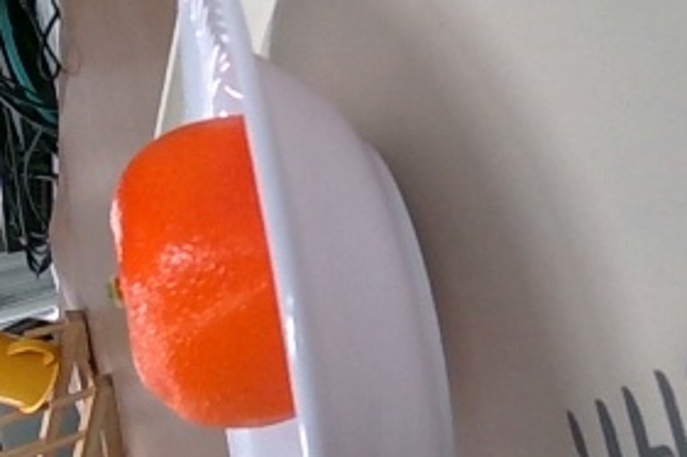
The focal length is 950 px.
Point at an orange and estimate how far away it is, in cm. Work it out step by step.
Location: (196, 289)
Edges: (171, 131), (218, 423)
Span in pixels = √((218 - 171)² + (423 - 131)²) = 296 px
True span ≈ 6.7 cm
Distance from the camera = focal length × true span / span in pixels = 950 × 6.7 / 296 = 21.5 cm
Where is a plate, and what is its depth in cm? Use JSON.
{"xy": [365, 443], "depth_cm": 15.3}
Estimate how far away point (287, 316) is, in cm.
14.4
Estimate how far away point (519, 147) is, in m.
0.187
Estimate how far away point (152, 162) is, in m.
0.214
